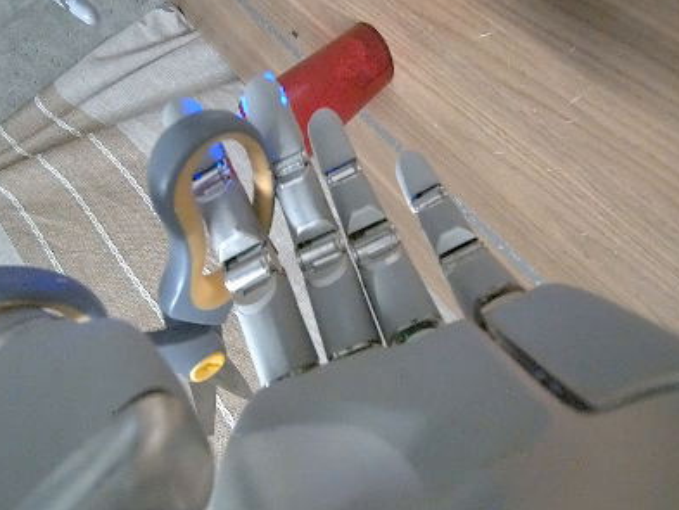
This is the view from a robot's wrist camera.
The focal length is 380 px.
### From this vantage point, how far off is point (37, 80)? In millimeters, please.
858 millimetres

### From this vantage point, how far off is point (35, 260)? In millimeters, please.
738 millimetres

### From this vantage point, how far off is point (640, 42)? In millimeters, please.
193 millimetres

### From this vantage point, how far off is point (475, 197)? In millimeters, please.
386 millimetres

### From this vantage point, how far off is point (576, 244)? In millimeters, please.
316 millimetres

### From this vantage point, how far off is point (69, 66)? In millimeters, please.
884 millimetres

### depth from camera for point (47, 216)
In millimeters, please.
773 millimetres

